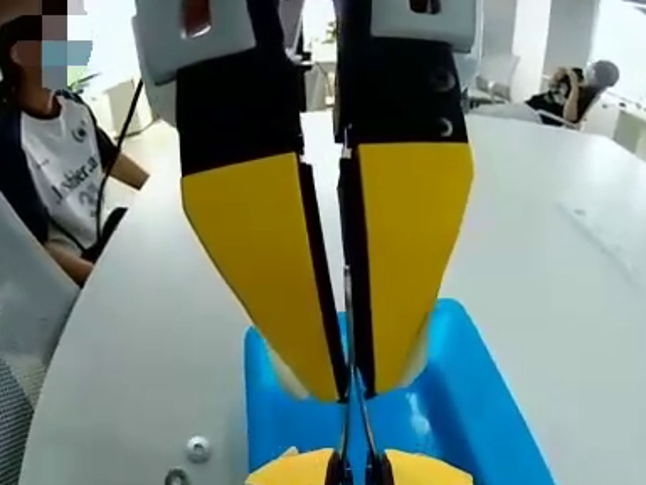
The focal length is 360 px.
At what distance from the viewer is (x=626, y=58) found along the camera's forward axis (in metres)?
2.504

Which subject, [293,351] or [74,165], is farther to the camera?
[74,165]

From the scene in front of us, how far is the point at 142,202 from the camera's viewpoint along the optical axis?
0.445 m

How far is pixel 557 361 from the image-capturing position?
0.679 ft

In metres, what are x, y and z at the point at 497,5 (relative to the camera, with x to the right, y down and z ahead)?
(1.823, -2.786, 3.040)

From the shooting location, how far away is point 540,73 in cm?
301.3

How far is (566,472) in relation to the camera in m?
0.138

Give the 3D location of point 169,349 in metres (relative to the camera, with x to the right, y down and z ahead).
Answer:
(-0.115, 0.074, 0.236)

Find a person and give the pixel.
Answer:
(59, 133)

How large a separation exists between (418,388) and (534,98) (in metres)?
2.395

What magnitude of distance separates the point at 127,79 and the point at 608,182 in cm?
437.3

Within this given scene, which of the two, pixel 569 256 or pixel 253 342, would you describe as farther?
pixel 569 256

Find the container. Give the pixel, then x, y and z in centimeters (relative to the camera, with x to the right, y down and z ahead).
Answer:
(487, 411), at (8.1, 8.4, 15.0)

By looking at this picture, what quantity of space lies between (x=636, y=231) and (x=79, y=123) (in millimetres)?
1161

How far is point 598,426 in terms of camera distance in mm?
157

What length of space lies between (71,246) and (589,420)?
0.940m

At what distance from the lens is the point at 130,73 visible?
3.552 metres

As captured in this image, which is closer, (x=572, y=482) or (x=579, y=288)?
(x=572, y=482)

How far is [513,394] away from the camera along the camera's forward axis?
0.190 metres
